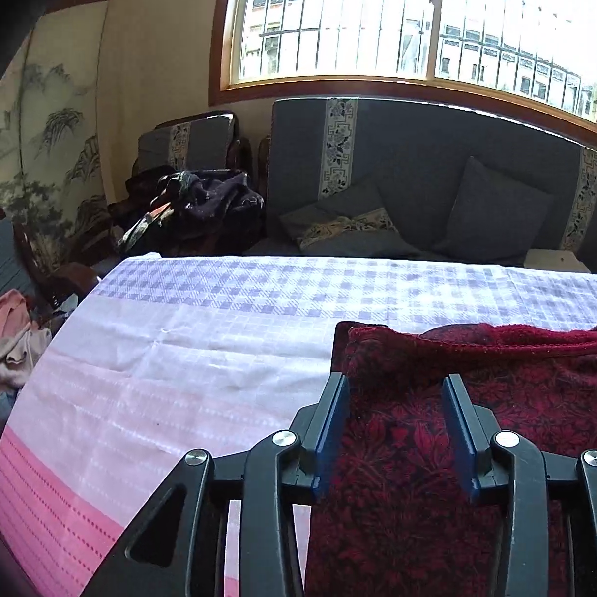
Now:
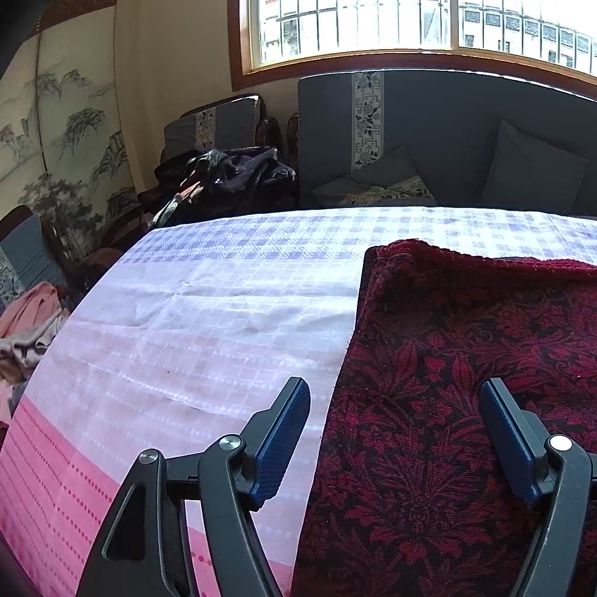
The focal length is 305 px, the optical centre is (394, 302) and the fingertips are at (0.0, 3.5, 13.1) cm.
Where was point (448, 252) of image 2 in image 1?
[411, 338]
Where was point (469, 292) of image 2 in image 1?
[428, 373]
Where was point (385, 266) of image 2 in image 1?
[357, 350]
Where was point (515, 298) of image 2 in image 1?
[466, 376]
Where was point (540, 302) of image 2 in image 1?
[487, 379]
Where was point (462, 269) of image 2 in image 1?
[423, 354]
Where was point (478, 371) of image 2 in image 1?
[435, 434]
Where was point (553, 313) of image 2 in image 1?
[499, 389]
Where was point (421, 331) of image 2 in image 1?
[387, 406]
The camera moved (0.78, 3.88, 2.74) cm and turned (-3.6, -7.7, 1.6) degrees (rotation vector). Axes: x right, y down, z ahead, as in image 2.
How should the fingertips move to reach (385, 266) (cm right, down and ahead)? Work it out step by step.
Same point in image 1: (357, 350)
Lens distortion: small
Corrected for the turn = (357, 350) rotated by (3.6, 7.7, -1.6) degrees = (399, 331)
Parallax in y = 331 - 266 = 65 px
Pixels from centre = 331 - 302 = 29 px
Depth = (focal length * move down - pixels from centre * move ahead) / parallax = (305 * 3.88 - 29 * 2.74) / 65 = (1183.4 - 79.46) / 65 = 1103.94 / 65 = 17.0 cm
Right of the camera = (x - centre x) * depth / focal length = (385 - 394) * 17.0 / 305 = -0.5 cm
Down from the camera = (y - centre y) * depth / focal length = (266 - 302) * 17.0 / 305 = -2.0 cm
Offset = (right, down, depth) - fingertips = (-0.5, -2.0, 17.0) - (0.0, 3.5, 13.1) = (-0.5, -5.5, 3.9) cm
Between the fingers? no
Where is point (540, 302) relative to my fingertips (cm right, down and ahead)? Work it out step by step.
Same point in image 1: (487, 379)
Lens distortion: too large to triangulate
Depth by eye: about 15.3 cm
Right of the camera: about 8.0 cm
Down from the camera: about 0.0 cm
Offset = (right, down, depth) - fingertips = (8.0, 0.0, 15.3) - (0.0, 3.5, 13.1) = (8.0, -3.5, 2.2) cm
Between the fingers? no
